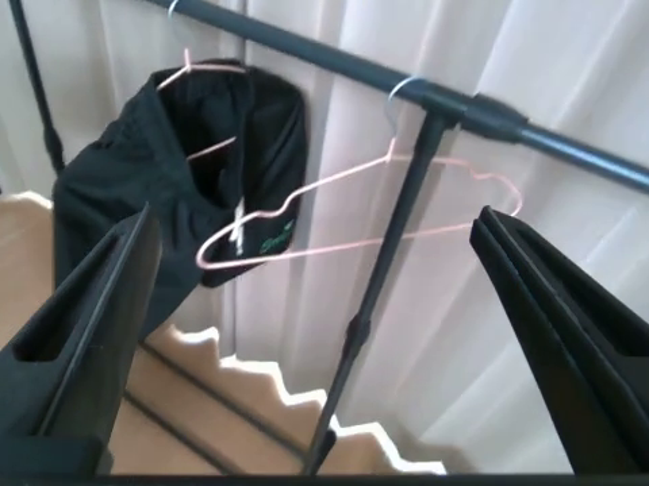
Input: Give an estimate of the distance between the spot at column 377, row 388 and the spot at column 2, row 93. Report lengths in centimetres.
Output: 149.4 centimetres
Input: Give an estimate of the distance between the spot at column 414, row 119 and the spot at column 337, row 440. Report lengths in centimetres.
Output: 105.6 centimetres
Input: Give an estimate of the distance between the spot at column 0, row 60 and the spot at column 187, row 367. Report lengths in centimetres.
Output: 109.8 centimetres
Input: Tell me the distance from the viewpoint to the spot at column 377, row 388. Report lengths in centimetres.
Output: 121.5 centimetres
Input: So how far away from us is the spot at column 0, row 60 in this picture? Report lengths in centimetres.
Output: 117.8 centimetres
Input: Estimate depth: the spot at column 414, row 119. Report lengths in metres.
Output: 0.693 metres
